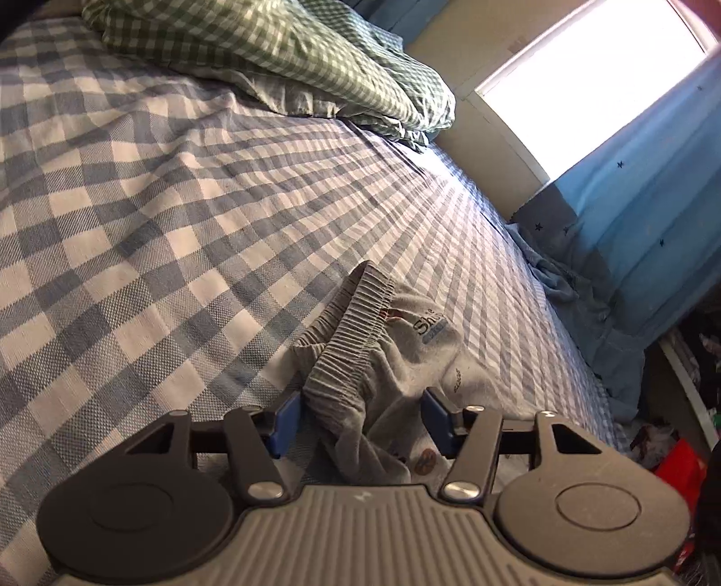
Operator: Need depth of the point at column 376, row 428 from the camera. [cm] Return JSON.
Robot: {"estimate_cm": 16.0}
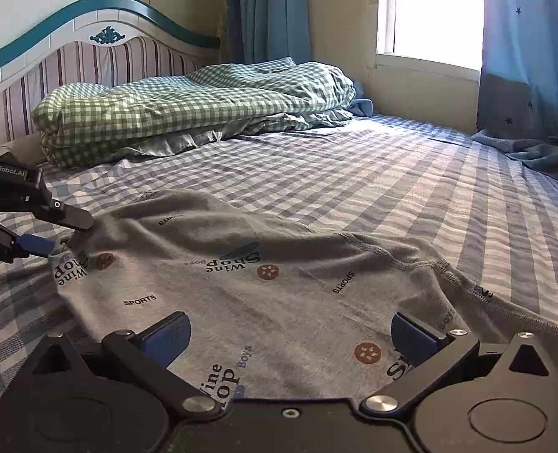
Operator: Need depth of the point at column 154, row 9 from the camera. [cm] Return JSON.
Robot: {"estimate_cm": 113.5}
